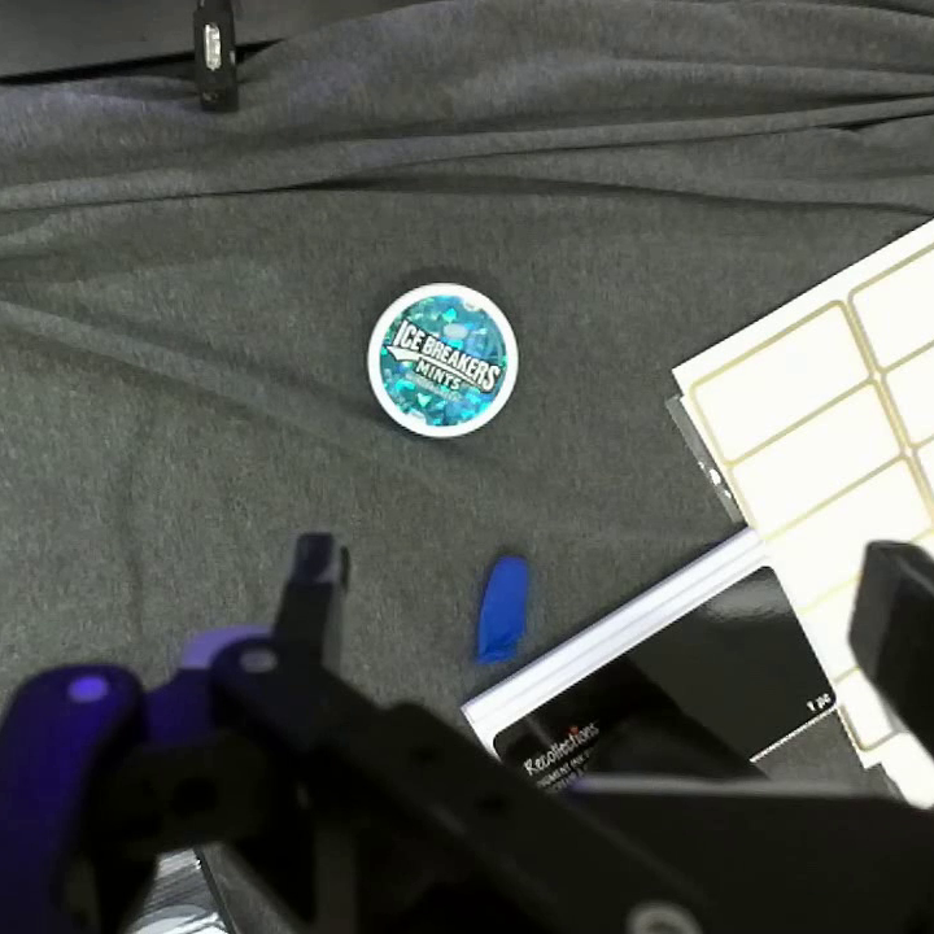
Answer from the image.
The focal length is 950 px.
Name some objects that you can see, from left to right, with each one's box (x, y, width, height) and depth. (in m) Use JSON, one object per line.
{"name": "round mint container", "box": [367, 283, 152, 155], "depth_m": 0.477}
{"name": "black and white package", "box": [463, 532, 372, 257], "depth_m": 0.530}
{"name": "blue plastic object", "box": [476, 555, 52, 109], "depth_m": 0.511}

